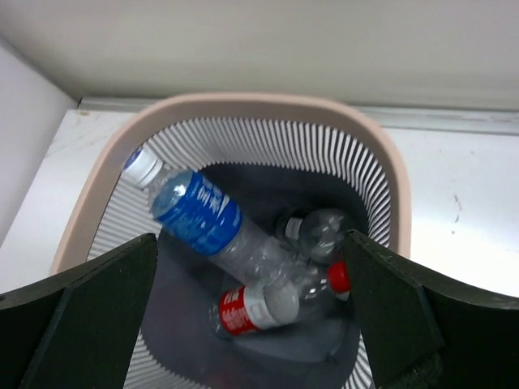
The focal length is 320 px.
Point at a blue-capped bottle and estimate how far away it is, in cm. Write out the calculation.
Position in the image: (186, 203)
Opposite edges: (187, 243), (226, 195)
Apparent span = sqrt((226 - 187)^2 + (243 - 195)^2) = 62 px
Physical span ≈ 5.8 cm
Distance from the camera = focal length * physical span / apparent span = 320 * 5.8 / 62 = 29.9 cm
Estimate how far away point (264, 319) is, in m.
0.382
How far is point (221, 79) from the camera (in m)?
0.621
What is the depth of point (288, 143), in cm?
29.4
